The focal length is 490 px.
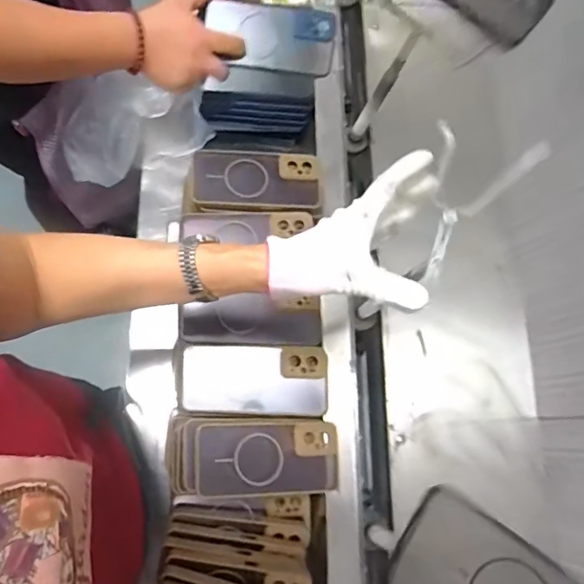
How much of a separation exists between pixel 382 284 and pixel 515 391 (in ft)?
1.204

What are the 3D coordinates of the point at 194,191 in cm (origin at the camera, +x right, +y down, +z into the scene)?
(-12.7, -12.7, 61.3)

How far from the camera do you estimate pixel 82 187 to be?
30.24 inches

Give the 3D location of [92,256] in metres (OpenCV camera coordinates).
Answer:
(-0.164, -0.029, 0.379)

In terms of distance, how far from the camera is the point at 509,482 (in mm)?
635

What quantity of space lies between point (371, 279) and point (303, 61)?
1.258 ft

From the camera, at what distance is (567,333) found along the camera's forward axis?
61.5 cm

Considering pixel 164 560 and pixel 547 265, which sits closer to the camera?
pixel 164 560

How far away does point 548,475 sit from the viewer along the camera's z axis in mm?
642

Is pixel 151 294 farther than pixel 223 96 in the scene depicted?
No

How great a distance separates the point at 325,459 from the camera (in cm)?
56.8

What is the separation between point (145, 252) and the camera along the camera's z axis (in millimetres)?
388

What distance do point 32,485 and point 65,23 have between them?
0.479 metres

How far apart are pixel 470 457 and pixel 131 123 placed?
23.98 inches

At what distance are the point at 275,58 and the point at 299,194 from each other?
0.177m

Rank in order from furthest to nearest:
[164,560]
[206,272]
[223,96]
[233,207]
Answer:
[223,96], [233,207], [164,560], [206,272]

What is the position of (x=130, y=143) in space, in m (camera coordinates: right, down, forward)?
(-0.229, -0.209, 0.663)

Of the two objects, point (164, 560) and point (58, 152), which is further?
point (58, 152)

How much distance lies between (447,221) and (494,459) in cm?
33.1

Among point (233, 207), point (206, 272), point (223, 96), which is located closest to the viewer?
point (206, 272)

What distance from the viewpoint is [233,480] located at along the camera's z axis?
20.59 inches

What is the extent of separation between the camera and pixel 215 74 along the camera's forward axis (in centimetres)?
62.4

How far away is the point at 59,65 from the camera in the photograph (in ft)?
1.670
